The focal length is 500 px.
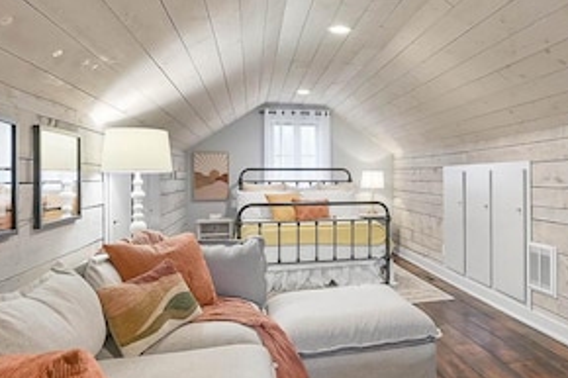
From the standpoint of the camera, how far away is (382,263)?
14.4 ft

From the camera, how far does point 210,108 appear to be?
5.44m

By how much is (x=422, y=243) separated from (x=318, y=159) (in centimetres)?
231

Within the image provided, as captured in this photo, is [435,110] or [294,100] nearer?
[435,110]

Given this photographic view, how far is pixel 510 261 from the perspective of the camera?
3.83 meters

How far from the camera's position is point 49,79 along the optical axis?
8.27 feet

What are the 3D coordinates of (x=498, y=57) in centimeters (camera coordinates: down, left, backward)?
(-84, -136, -292)

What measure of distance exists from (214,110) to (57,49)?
3480 millimetres

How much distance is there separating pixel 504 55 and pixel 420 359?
73.5 inches

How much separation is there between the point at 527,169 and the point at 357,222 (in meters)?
1.57

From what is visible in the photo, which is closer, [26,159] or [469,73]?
[26,159]

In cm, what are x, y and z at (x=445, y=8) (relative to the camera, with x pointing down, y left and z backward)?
(-107, -96, -280)

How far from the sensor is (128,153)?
137 inches

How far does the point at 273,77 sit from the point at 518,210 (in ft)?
9.60

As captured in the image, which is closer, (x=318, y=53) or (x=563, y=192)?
(x=563, y=192)

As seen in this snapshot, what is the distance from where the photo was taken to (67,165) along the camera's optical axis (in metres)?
3.11

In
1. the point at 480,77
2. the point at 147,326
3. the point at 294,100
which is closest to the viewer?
the point at 147,326

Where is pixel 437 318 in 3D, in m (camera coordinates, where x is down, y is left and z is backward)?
(1.05, -1.25, -3.88)

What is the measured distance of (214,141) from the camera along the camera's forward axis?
7.68 metres

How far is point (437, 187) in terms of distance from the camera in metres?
5.61

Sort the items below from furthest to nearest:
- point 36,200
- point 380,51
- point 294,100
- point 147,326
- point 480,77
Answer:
point 294,100 → point 380,51 → point 480,77 → point 36,200 → point 147,326

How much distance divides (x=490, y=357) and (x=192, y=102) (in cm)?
324

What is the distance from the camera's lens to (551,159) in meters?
3.26
